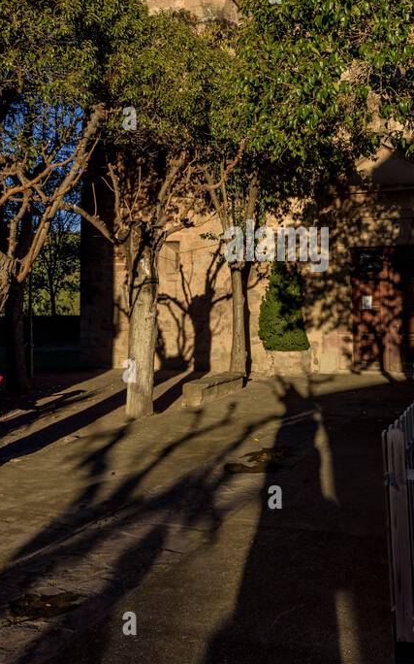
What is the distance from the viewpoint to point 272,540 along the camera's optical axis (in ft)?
21.1

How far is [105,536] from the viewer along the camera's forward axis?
6.79m

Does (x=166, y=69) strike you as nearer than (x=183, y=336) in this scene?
Yes

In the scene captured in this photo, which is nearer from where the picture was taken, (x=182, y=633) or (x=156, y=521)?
(x=182, y=633)

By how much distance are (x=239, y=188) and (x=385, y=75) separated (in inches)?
227

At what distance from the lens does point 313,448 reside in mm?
9957

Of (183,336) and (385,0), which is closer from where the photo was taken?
(385,0)

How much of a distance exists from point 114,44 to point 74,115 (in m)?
1.37

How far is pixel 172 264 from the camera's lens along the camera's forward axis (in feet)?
65.4

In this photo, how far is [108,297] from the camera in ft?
68.7

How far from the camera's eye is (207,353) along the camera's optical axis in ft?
64.5

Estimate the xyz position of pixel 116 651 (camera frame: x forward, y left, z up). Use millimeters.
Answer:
(4517, 556, -2022)

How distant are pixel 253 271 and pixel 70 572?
13578 millimetres

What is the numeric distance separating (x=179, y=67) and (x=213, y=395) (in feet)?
21.8

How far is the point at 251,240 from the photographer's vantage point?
615 inches

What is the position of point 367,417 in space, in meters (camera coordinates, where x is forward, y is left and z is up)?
(11.96, -2.88, -1.53)

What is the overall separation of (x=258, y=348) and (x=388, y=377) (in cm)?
375

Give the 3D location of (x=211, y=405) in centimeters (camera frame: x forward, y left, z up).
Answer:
(1401, -13, -148)

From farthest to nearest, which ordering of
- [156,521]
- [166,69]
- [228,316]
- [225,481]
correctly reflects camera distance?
[228,316] > [166,69] > [225,481] > [156,521]

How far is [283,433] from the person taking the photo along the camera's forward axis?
1110 centimetres

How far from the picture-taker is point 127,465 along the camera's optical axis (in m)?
9.51

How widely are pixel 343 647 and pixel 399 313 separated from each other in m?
14.0

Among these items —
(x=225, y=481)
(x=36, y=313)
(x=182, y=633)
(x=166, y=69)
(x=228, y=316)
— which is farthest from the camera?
(x=36, y=313)
